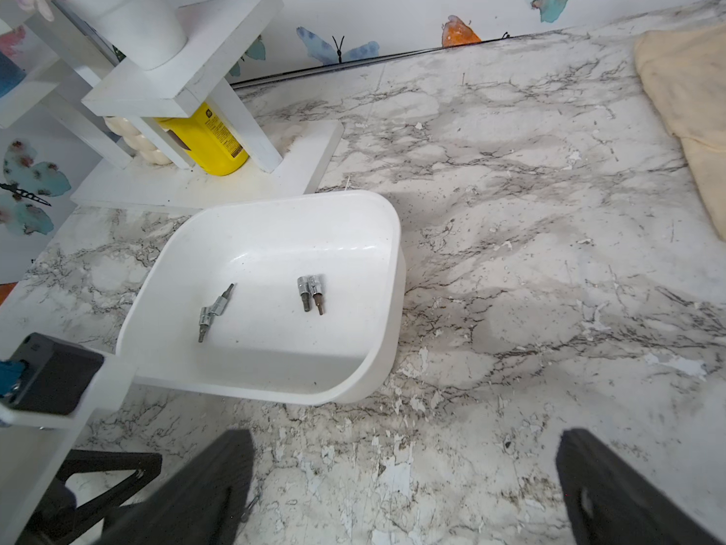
What is the distance between the camera and the point at (416,504)? [inches] Return JSON.
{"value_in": 8.7}
Nearer to camera: the point at (517,8), or the point at (521,460)? Return JSON.
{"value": "point at (521,460)"}
What's the 3D distance the point at (719,517) to the point at (529,50)? [inches] Return JSON.
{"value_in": 17.4}
Is the point at (719,517) nearer the camera than the point at (634,215), or is it the reverse? Return JSON.
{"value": "point at (719,517)"}
What distance is the point at (704,532) from the camera at? [inches] Return JSON.
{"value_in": 2.3}
Checking: how far is the point at (529,50) from my camera right now? [inches] Return JSON.
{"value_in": 15.2}
